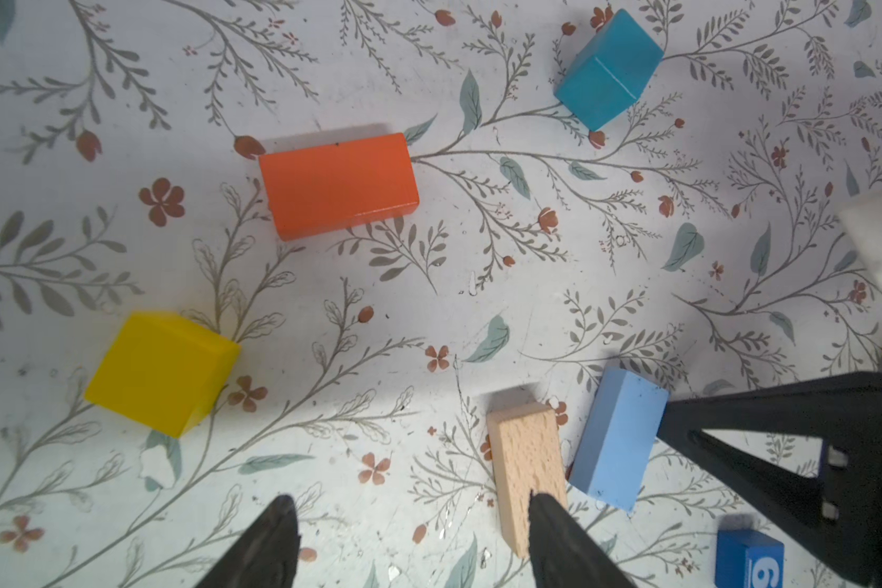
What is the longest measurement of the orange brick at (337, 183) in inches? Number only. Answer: 2.3
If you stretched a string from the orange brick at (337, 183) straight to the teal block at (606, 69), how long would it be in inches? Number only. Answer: 5.2
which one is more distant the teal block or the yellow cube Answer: teal block
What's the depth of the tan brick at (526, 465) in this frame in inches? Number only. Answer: 6.4
